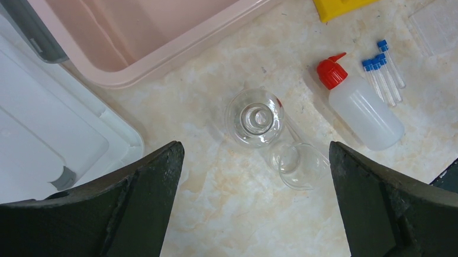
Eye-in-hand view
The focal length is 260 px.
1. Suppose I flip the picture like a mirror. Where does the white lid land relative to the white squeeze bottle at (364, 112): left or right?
Right.
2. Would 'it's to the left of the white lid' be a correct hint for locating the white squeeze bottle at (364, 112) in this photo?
No.
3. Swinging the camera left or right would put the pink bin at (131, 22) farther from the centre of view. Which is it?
Right.
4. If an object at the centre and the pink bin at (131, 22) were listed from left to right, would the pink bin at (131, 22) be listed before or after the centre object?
Before.
